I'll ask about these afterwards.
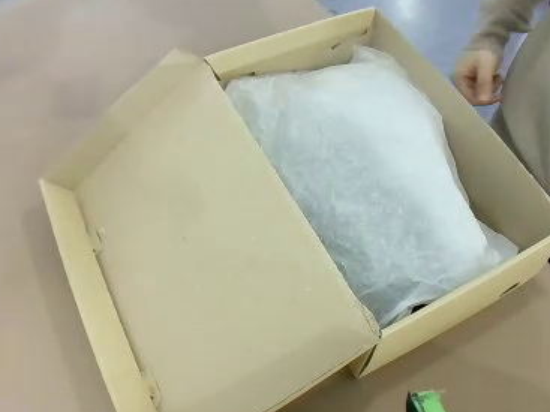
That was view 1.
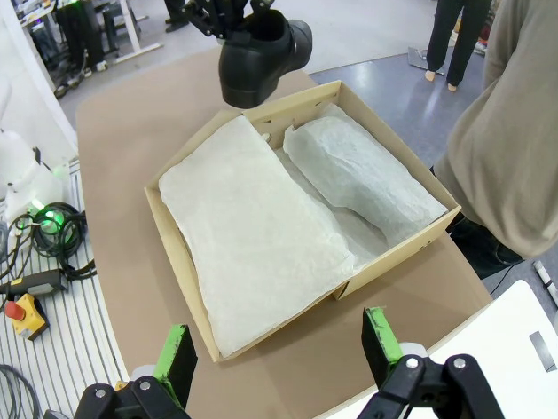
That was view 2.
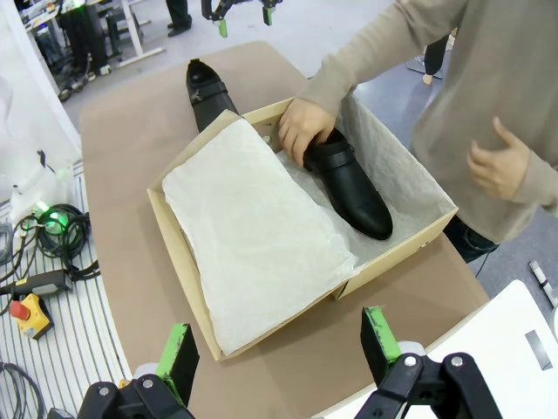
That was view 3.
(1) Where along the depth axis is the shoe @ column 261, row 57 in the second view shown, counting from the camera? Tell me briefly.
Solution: Approximately 365 millimeters.
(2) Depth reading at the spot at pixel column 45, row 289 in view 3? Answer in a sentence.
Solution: That's 582 millimeters.
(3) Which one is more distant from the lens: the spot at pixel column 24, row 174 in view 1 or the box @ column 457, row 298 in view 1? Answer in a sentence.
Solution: It would be the spot at pixel column 24, row 174 in view 1.
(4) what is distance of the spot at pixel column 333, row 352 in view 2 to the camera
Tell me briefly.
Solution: 434 millimeters or so.
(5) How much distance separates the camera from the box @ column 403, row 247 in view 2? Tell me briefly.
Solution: Roughly 405 millimeters.
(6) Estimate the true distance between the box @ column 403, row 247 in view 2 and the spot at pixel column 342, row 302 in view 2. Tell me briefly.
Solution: Roughly 133 millimeters in a straight line.
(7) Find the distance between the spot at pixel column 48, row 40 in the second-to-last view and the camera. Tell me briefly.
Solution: Roughly 2472 millimeters from the viewpoint.
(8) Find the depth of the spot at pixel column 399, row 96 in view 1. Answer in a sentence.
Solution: The spot at pixel column 399, row 96 in view 1 sits about 554 millimeters away.
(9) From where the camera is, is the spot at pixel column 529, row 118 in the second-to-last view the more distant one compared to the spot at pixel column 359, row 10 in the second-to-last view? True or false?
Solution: false
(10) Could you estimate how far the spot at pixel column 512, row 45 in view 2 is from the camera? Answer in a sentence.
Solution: It's about 416 millimeters away.
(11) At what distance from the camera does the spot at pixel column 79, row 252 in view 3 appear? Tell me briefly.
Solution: About 680 millimeters.
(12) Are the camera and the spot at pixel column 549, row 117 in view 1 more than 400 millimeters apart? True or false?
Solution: true
